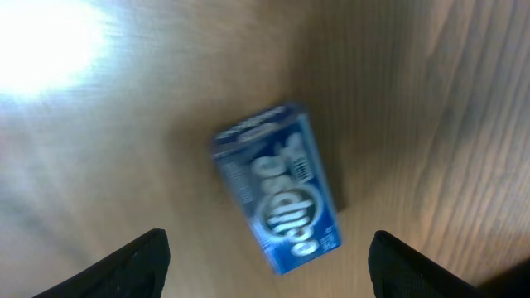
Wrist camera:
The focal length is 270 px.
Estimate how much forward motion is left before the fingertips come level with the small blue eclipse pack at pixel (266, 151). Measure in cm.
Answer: 2.0 cm.
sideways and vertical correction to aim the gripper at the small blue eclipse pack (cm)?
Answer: Right: 0.1 cm; up: 2.7 cm.
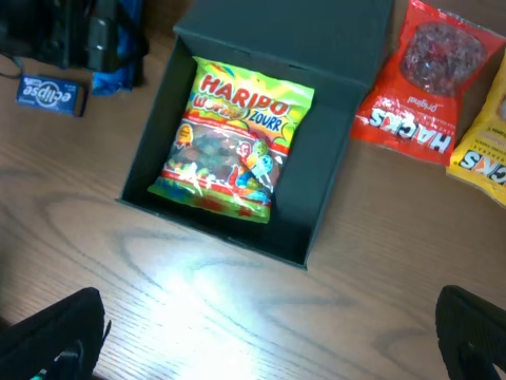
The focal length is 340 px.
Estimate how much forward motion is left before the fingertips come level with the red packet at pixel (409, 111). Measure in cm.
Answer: 29.9 cm.
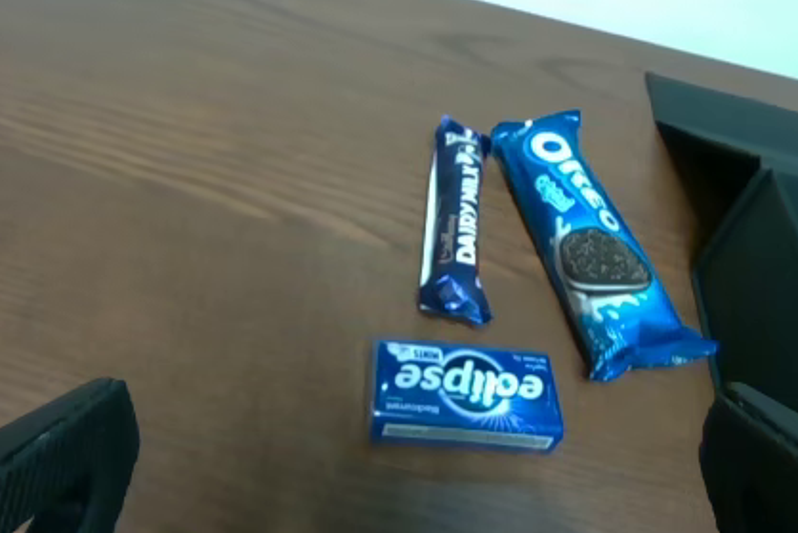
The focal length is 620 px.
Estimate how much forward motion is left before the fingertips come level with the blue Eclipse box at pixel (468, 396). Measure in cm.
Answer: 11.5 cm.
